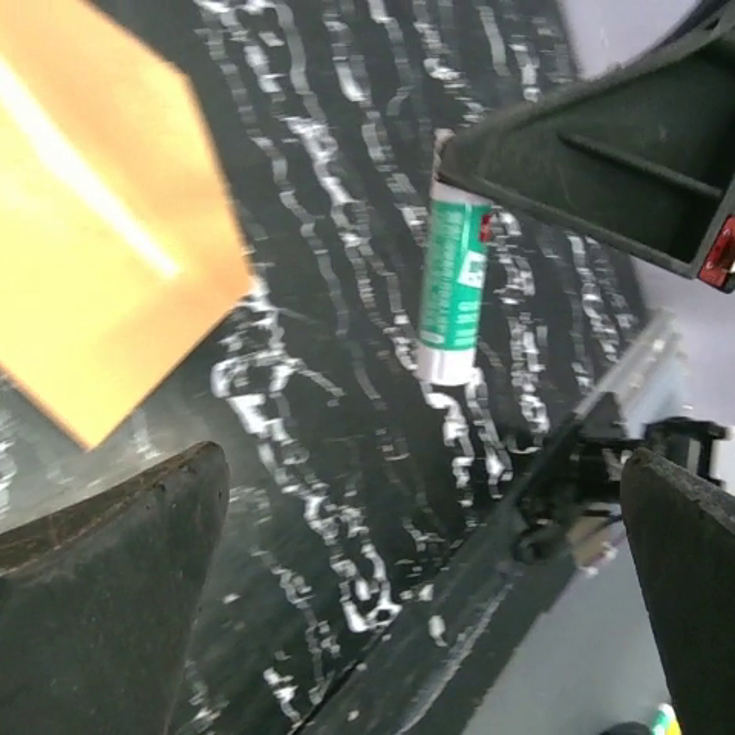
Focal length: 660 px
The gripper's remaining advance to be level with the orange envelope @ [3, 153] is seven inches.
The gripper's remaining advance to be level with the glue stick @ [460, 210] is three inches.
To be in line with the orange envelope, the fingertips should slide eight inches left.
